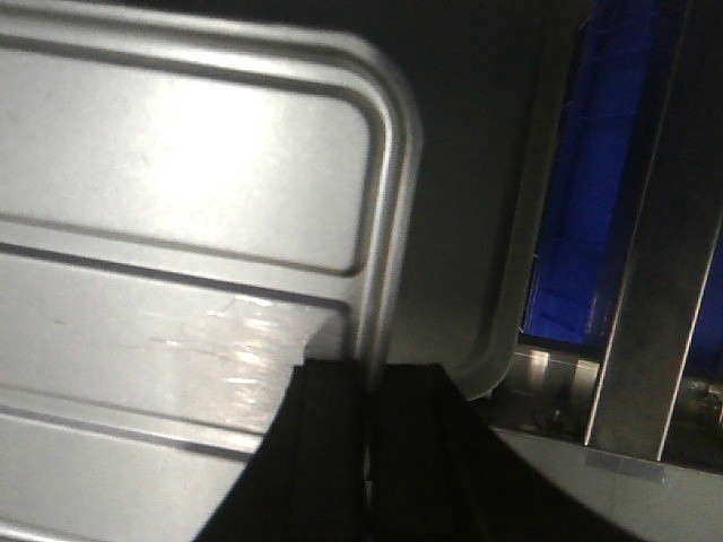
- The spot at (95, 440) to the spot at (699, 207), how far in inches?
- Approximately 11 inches.
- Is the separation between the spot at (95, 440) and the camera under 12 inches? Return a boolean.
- True
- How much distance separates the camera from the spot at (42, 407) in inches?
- Approximately 5 inches.
